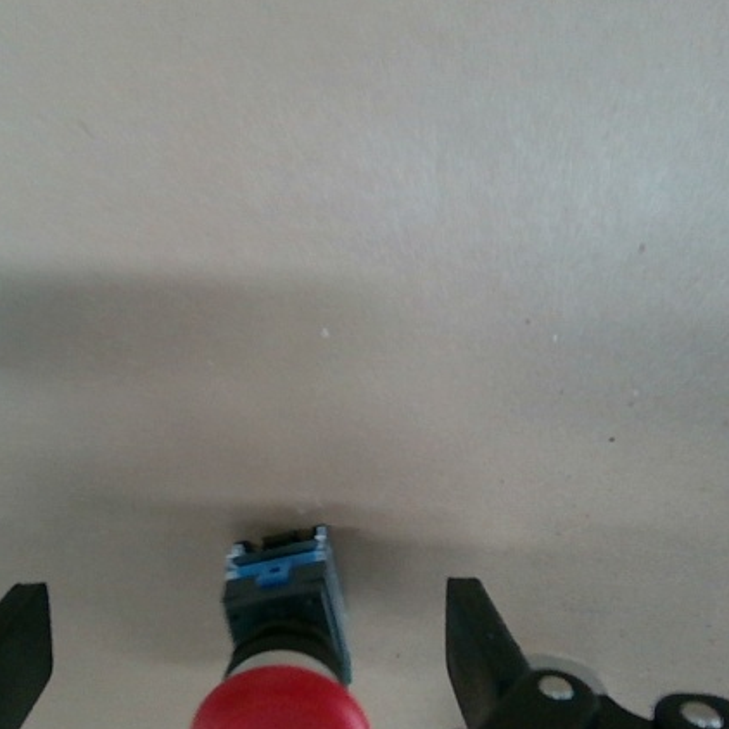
Prompt: How close are the fingertips to the red button at x=272, y=707, distance-wise?
A) 0.009 m B) 0.034 m C) 0.017 m D) 0.004 m
Response: B

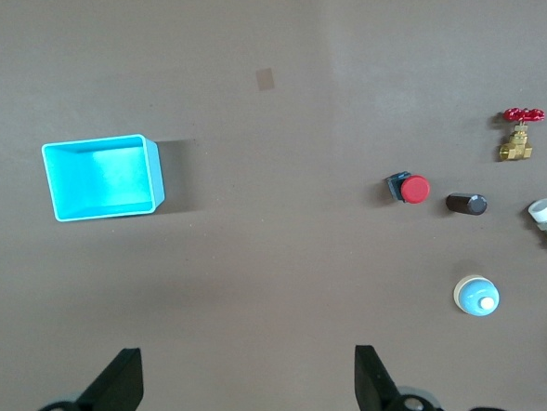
Prompt: How close are the fingertips to the red button at x=415, y=187, distance-wise?
A) 0.392 m B) 1.790 m C) 0.838 m D) 3.825 m
Response: A

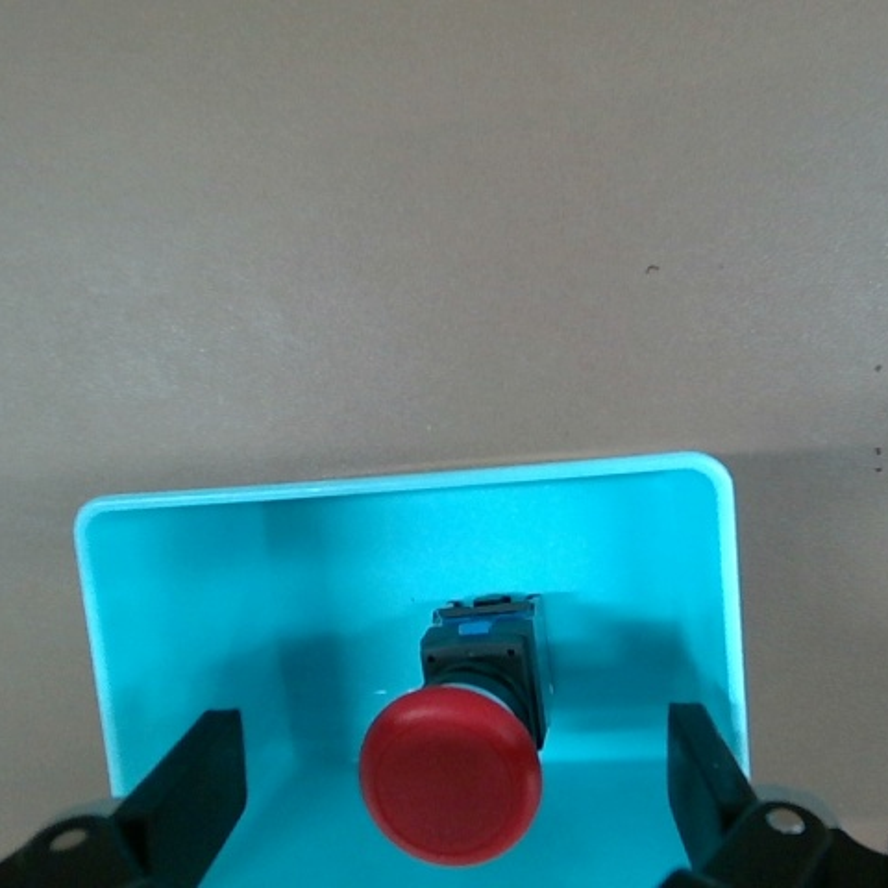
Prompt: How close are the fingertips to the blue bin at x=280, y=602, distance-wise?
A) 0.176 m B) 0.040 m C) 0.369 m D) 0.084 m
Response: D

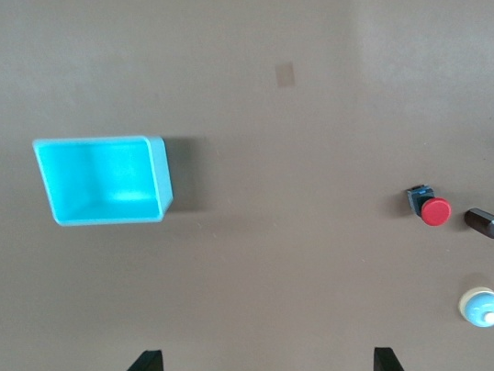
Prompt: How close are the fingertips to the red button at x=435, y=209, distance-wise?
A) 1.553 m B) 0.174 m C) 0.361 m D) 0.749 m
Response: C

